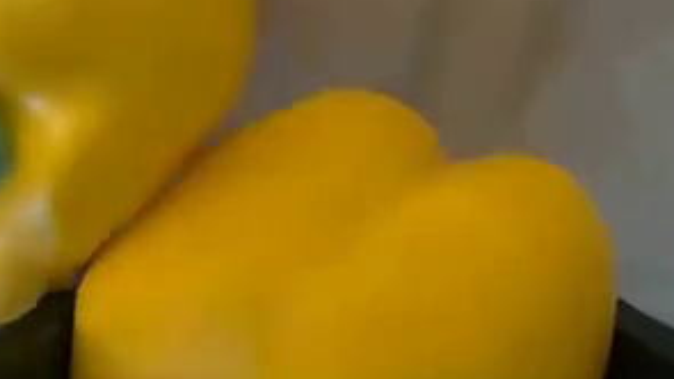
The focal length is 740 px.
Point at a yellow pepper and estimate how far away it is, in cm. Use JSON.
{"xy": [350, 350], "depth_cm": 7.9}
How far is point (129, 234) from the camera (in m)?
0.09
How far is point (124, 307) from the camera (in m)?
0.09
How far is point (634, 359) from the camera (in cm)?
8.8
